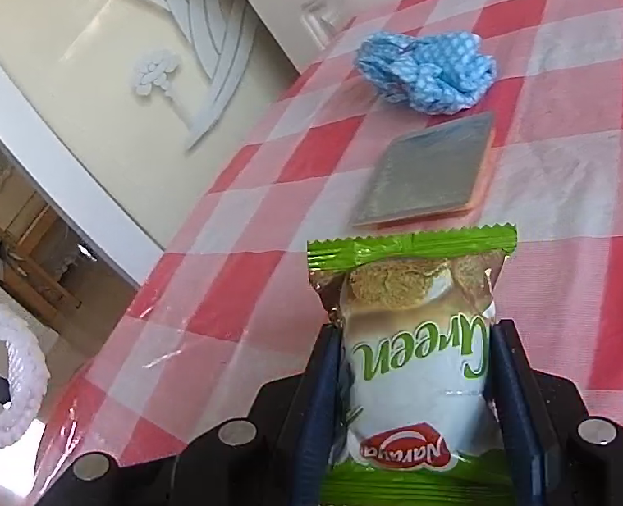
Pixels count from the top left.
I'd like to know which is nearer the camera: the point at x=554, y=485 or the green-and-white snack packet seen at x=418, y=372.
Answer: The point at x=554, y=485.
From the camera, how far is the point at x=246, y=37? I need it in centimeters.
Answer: 65.5 cm.
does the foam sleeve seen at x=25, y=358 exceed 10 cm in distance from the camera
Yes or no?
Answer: Yes.
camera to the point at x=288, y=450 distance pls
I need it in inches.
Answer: 3.1 in.
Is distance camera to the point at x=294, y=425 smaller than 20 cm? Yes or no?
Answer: Yes.
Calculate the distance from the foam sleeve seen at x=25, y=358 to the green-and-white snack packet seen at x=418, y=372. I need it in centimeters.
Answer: 22.9 cm.
